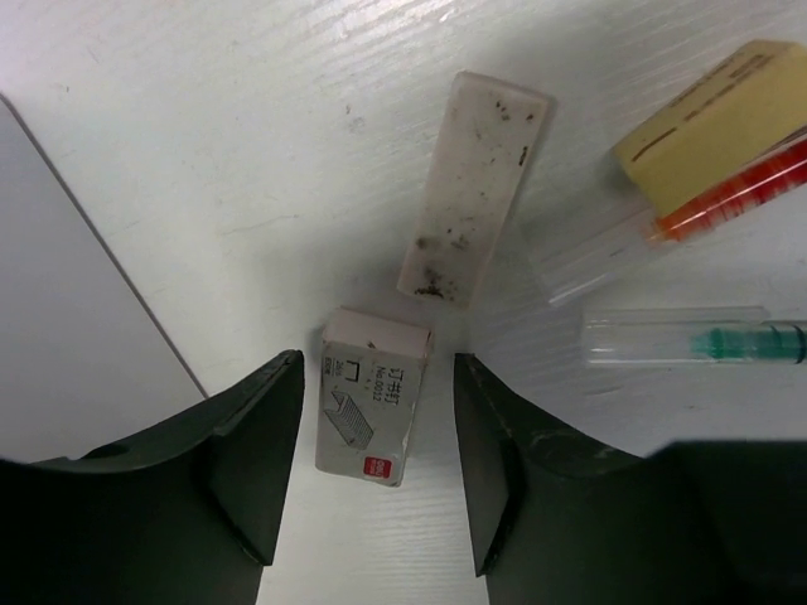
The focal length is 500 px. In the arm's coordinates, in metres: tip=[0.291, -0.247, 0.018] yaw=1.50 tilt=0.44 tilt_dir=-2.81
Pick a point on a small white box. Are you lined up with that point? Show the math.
Small white box: at (373, 356)
Where the gripper would land: (376, 362)
Offset right in the picture ≈ 0.001 m
Offset up in the picture ≈ 0.007 m
Picture right, in the arm's axes = (cos(yaw), sin(yaw)) = (cos(1.50), sin(1.50)) = (0.071, 0.997)
Picture up, in the arm's axes = (-sin(yaw), cos(yaw)) = (-0.997, 0.071)
Move = offset right × picture right + offset up × picture up = 0.001 × (0.071, 0.997) + 0.007 × (-0.997, 0.071) = (-0.007, 0.001) m
New position = tip + move = (0.291, -0.247) + (-0.007, 0.001) = (0.284, -0.246) m
Length of the move = √((-0.007)² + 0.001²) = 0.007 m
Lined up (within 0.02 m)? 0.007 < 0.02, so yes
